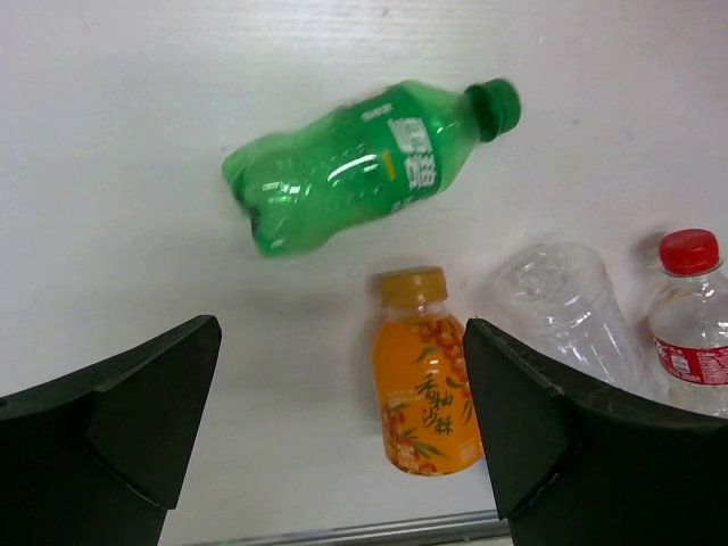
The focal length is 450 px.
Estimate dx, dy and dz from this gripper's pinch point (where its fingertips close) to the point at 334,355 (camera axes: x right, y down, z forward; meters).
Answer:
(-0.008, 0.036, 0.153)

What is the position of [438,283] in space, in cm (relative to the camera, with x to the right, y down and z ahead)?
(4.7, 0.4, 25.5)

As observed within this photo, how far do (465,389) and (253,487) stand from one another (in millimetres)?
184

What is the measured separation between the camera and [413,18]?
0.793 feet

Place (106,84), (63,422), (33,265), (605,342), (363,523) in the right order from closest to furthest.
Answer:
(63,422) → (106,84) → (33,265) → (605,342) → (363,523)

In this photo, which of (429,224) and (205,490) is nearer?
(429,224)

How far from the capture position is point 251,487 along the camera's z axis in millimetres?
331

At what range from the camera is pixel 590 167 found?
0.279 meters

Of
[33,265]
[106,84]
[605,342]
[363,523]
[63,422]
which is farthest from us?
[363,523]

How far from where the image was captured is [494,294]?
11.84 inches

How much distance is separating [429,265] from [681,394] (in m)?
0.208

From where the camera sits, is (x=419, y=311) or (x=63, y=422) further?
(x=419, y=311)

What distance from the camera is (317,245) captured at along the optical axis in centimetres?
22.6

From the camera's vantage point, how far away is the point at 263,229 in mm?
210

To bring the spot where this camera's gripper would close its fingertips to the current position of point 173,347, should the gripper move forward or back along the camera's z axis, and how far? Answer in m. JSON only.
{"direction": "back", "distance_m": 0.034}

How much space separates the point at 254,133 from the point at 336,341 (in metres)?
0.140

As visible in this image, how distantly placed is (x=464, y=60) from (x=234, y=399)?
0.846ft

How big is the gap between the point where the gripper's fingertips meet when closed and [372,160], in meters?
0.091

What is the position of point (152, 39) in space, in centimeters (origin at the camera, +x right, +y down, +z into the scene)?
(-10.6, -12.5, 23.1)

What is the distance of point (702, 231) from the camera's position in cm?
27.4

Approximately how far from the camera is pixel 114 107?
9.44 inches

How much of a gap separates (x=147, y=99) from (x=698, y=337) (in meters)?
0.364

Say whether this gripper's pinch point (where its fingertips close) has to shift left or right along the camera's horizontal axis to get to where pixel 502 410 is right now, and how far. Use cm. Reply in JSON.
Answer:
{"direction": "right", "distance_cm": 4.2}

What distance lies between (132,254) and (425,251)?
0.590ft

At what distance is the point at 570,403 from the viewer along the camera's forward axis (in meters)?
0.077

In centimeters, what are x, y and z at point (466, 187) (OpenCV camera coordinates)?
(6.9, -5.6, 27.5)

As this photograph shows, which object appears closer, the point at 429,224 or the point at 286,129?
the point at 286,129
